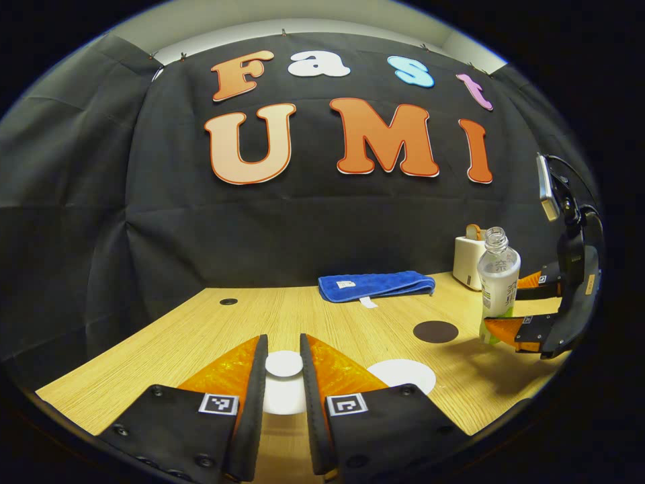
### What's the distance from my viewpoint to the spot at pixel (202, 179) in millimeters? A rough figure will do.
It's 572 mm away.

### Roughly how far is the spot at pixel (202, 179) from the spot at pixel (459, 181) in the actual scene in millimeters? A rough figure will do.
Straight line: 858 mm.

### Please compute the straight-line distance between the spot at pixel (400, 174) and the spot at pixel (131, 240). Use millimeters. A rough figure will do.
I get 912 mm.

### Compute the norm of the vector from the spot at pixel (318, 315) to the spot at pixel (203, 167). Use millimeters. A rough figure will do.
600 mm

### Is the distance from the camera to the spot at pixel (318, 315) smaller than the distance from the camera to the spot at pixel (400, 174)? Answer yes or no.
Yes

